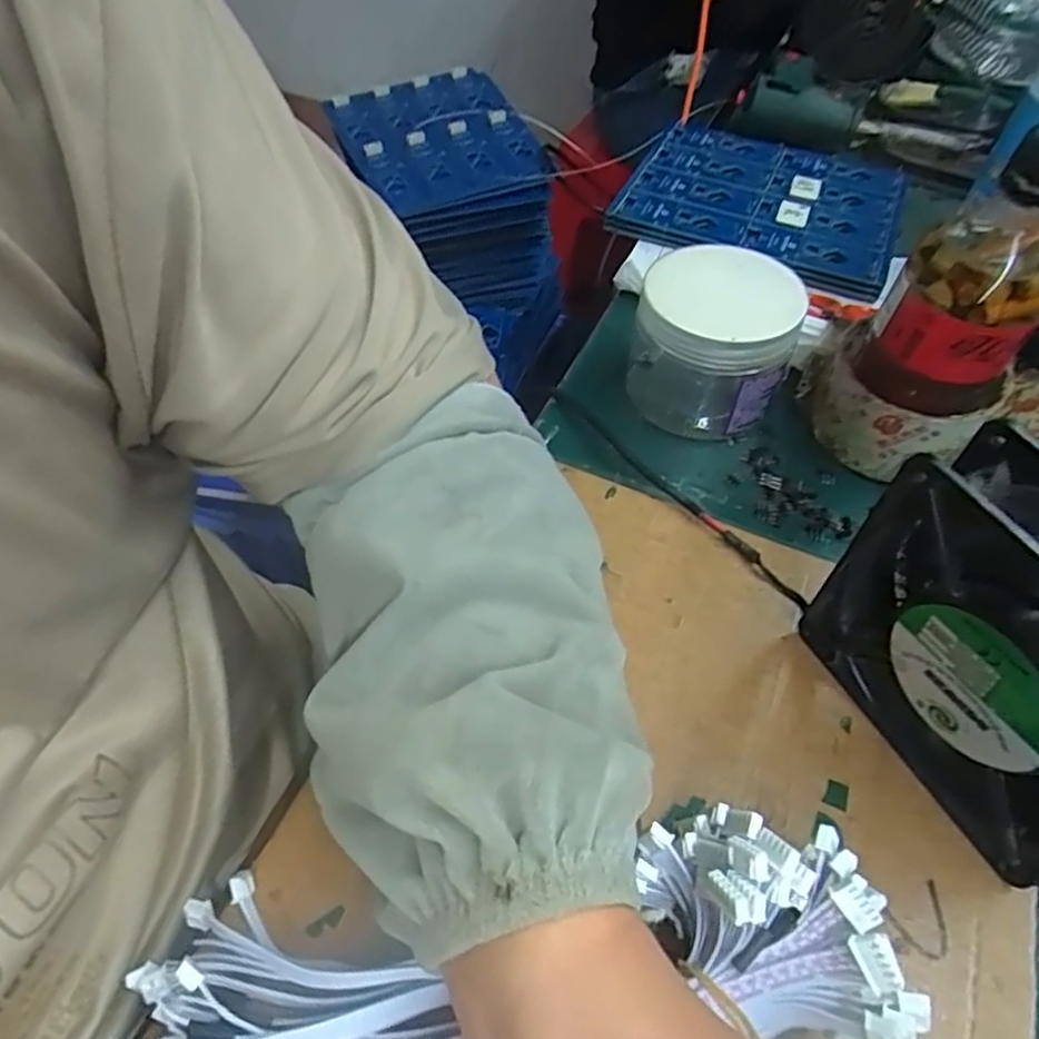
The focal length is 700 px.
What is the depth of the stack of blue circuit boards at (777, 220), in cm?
52.5
